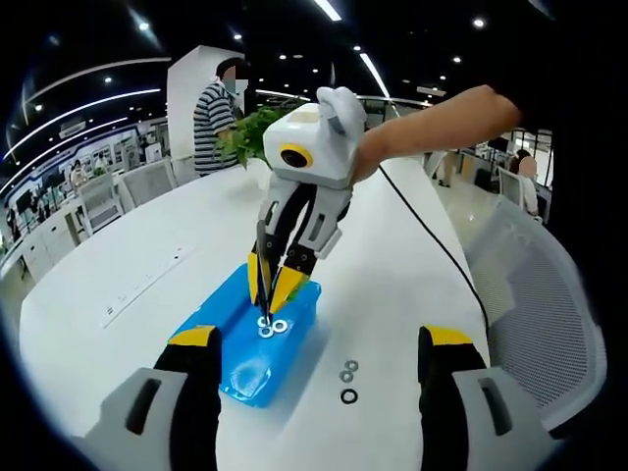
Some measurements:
Say which is more distant from the camera: pixel column 175, row 306 or pixel column 450, row 116. Return JSON. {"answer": "pixel column 175, row 306"}
Say which is more distant from the camera: pixel column 283, row 315 or the container located at column 231, row 348. Return JSON. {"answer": "pixel column 283, row 315"}
Say which is more distant from the camera: pixel column 484, row 191 or pixel column 368, row 241. Return JSON. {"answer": "pixel column 484, row 191"}
Say which is more distant from the camera: pixel column 331, row 404 or pixel column 206, row 345. Return JSON. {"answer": "pixel column 331, row 404"}
